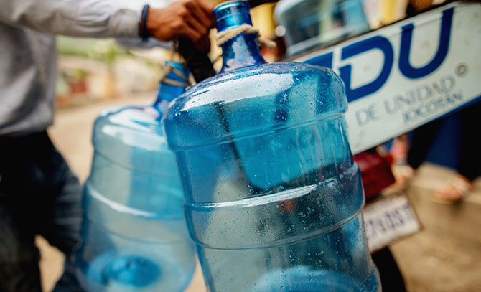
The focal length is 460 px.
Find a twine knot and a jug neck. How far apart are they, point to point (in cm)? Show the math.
Twine knot: at (243, 30), depth ≈ 67.4 cm
Jug neck: at (171, 85), depth ≈ 79.8 cm
Offset across the image ≈ 13.9 cm
Depth offset = 79.8 - 67.4 = 12.4 cm
Distance = sqrt(offset across the image^2 + depth offset^2) = sqrt(13.9^2 + 12.4^2) = 18.6 cm
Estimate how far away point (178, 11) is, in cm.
69.7
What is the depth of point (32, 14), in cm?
72.4
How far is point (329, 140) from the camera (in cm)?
64.9
